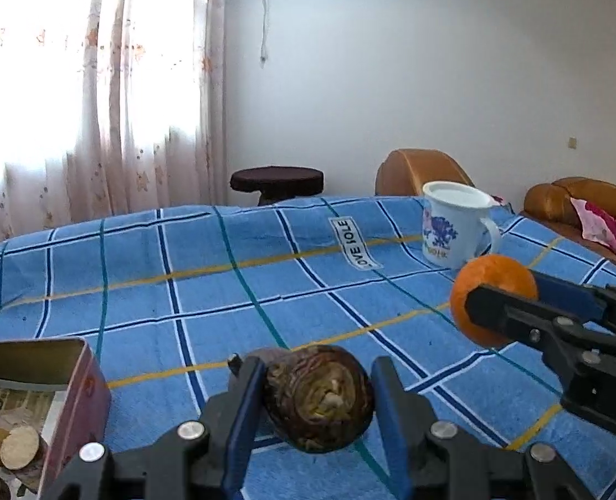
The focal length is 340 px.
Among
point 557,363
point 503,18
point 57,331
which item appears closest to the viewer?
point 557,363

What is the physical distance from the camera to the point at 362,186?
98.93 inches

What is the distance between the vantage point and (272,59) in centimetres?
226.5

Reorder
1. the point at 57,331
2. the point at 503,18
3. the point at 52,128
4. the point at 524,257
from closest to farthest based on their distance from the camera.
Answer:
the point at 57,331
the point at 524,257
the point at 52,128
the point at 503,18

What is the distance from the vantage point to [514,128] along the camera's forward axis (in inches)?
84.90

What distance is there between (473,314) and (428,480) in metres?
0.09

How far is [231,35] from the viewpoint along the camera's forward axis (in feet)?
7.22

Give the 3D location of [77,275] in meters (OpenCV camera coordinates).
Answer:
(-0.272, 0.023, 0.331)

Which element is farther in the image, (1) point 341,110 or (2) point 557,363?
(1) point 341,110

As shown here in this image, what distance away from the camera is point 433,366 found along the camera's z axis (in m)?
0.24

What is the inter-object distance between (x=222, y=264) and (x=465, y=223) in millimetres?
297

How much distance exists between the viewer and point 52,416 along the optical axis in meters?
0.17

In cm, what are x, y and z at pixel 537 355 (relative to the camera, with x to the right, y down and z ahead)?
(20.2, 8.9, 23.7)

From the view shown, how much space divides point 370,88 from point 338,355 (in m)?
2.51

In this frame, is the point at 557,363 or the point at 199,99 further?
the point at 199,99

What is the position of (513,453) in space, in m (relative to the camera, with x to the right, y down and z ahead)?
(0.052, 0.050, 0.062)

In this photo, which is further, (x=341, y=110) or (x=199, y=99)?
(x=341, y=110)

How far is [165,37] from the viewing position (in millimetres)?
1530

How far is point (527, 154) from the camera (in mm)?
2204

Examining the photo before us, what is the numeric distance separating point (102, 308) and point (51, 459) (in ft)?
0.74

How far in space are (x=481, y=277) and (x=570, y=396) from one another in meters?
0.08

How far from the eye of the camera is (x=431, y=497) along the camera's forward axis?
5.8 cm

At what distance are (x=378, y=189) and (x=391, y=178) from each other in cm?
38.7
